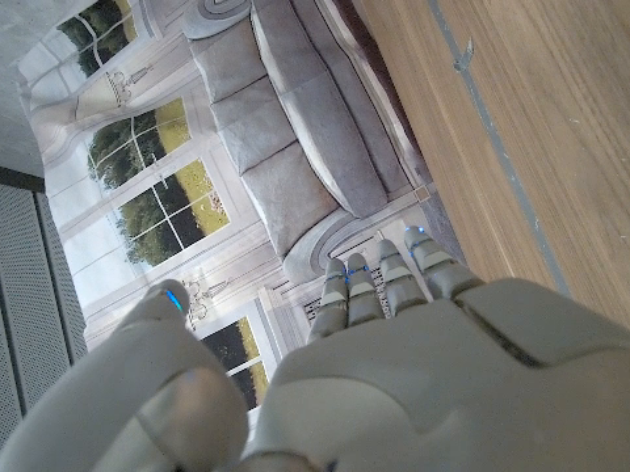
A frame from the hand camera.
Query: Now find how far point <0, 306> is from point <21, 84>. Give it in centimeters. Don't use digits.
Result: Eighty-one centimetres
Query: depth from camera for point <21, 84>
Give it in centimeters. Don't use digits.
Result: Eighty-seven centimetres
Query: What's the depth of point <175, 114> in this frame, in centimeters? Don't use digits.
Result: Seventy-three centimetres
